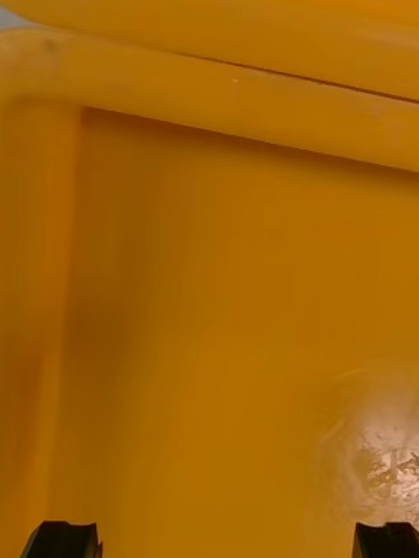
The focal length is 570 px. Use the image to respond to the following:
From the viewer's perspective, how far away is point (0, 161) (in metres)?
0.137

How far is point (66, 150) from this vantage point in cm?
19.1

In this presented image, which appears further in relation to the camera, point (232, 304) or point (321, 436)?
point (321, 436)

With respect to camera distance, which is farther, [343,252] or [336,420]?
[336,420]

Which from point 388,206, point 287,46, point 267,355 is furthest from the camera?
point 267,355

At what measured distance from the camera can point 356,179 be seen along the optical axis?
0.197 m

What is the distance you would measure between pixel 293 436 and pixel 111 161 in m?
0.134

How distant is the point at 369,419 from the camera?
9.23 inches

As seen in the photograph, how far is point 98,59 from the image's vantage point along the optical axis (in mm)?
124

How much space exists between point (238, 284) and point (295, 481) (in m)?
0.096

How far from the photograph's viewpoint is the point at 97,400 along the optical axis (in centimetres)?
23.6

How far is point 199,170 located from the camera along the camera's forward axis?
7.83 inches

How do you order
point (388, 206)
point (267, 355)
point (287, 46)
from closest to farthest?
point (287, 46) → point (388, 206) → point (267, 355)

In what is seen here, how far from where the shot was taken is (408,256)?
0.679ft

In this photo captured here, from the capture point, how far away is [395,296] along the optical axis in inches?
8.39

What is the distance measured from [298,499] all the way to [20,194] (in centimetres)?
18.0

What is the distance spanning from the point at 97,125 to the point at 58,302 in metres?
0.068

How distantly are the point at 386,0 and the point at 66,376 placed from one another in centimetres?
18.0

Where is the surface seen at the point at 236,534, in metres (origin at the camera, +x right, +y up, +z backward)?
(0.013, -0.116, -0.261)

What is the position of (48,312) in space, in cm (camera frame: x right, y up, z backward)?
(-5.9, -1.2, -21.1)

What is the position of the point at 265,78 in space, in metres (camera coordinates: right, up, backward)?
(0.013, 0.045, -0.125)

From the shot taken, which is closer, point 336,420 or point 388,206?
point 388,206

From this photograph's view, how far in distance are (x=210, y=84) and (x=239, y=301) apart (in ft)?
0.346
